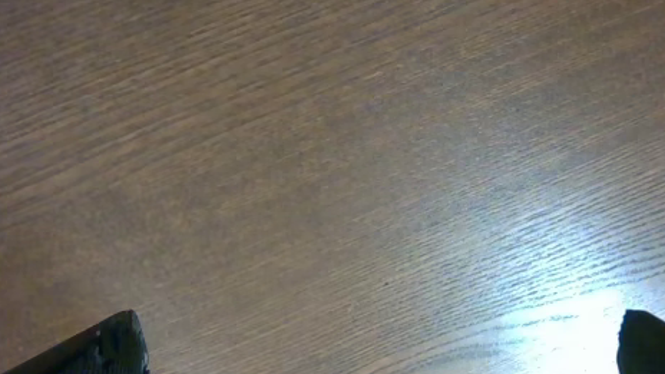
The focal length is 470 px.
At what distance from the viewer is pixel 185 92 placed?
0.215m

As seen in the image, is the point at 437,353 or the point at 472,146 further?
the point at 437,353

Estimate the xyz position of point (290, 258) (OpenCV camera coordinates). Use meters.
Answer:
(-0.021, 0.036, 0.237)

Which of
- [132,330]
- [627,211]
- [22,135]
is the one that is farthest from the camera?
[627,211]

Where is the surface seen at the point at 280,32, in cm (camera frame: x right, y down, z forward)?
(-2.3, -7.0, 21.1)

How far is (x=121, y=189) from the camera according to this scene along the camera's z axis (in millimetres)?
225

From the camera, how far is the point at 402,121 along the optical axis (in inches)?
8.79

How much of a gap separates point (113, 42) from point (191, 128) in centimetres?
4.9

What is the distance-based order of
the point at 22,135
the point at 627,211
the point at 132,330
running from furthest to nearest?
the point at 627,211
the point at 22,135
the point at 132,330

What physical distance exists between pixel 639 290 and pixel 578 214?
6.4cm

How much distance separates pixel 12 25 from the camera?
20.5 cm

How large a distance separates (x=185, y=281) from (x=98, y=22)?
12.6 cm

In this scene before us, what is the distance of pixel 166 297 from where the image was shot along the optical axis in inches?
9.40

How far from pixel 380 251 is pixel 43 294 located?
0.164 meters

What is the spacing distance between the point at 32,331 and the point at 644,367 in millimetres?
259

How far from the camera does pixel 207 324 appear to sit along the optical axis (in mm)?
243

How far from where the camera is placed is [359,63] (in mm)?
216

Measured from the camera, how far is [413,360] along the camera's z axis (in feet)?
0.839

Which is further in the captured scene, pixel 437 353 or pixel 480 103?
pixel 437 353

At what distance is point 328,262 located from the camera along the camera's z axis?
239mm

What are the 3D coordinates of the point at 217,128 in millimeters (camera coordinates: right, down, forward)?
(-53, -28, 220)

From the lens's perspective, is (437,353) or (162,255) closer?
(162,255)

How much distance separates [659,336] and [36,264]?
0.818 ft
